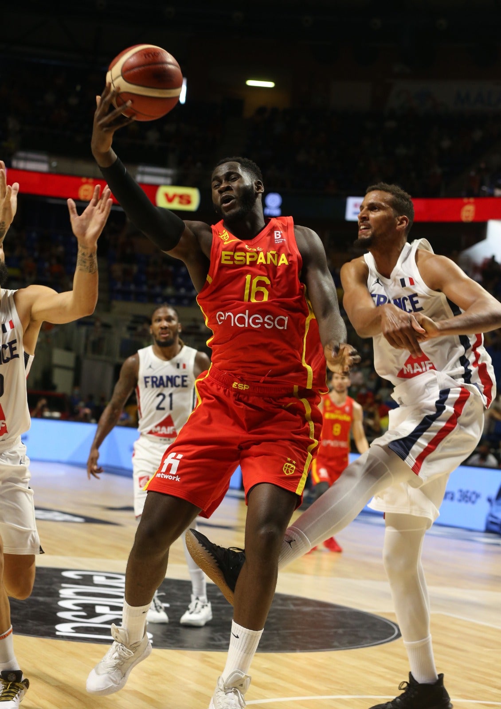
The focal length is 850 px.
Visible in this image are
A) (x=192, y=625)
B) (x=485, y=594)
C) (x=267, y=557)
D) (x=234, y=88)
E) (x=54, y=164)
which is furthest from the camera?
(x=234, y=88)

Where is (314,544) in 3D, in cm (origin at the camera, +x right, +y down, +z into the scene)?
(29, 87, 390)

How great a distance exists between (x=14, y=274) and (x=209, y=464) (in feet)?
63.8

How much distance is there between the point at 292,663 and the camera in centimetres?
505

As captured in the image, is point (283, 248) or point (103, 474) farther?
point (103, 474)

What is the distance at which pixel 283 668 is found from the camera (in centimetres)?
493

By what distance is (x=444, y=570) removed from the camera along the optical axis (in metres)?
9.29

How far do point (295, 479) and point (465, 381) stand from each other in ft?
3.55

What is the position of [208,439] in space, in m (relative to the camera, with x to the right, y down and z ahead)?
(-0.18, 0.37, 3.70)

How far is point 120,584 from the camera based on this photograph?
6.88m

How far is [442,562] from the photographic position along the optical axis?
9766mm

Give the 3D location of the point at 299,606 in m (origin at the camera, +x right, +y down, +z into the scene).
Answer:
(0.38, 1.97, 6.68)

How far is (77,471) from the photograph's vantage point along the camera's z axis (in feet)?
55.1

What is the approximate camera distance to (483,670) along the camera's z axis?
5227 mm

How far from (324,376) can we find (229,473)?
66cm

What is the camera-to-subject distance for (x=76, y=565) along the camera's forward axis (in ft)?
25.0

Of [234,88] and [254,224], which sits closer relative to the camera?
[254,224]

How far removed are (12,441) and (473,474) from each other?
9833 millimetres

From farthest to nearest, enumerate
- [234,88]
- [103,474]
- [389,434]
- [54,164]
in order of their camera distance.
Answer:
[234,88], [54,164], [103,474], [389,434]

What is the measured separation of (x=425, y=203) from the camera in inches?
819

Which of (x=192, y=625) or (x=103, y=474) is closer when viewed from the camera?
(x=192, y=625)

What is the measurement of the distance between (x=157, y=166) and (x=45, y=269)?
4.08 m

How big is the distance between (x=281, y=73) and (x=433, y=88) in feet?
15.0
